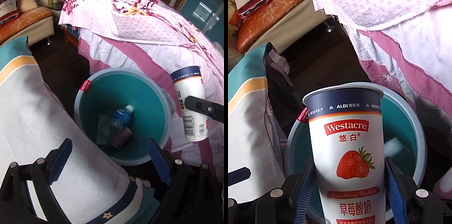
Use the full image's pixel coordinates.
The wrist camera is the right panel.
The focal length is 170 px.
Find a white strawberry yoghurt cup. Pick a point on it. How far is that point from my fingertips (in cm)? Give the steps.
Where the fingertips would meet: pixel (351, 165), depth ≈ 12.9 cm
White strawberry yoghurt cup: pixel (350, 162), depth ≈ 9.1 cm
Ahead = object depth - fingertip depth = 9.1 - 12.9 = -3.8 cm
Right of the fingertips ≈ -0.1 cm
Down from the fingertips ≈ -1.3 cm
Distance = √(ahead² + right² + down²) = √((-3.8)² + (-0.1)² + (-1.3)²) = 4.0 cm
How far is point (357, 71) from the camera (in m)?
0.939
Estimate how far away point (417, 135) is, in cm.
21.0
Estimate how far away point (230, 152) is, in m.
0.288
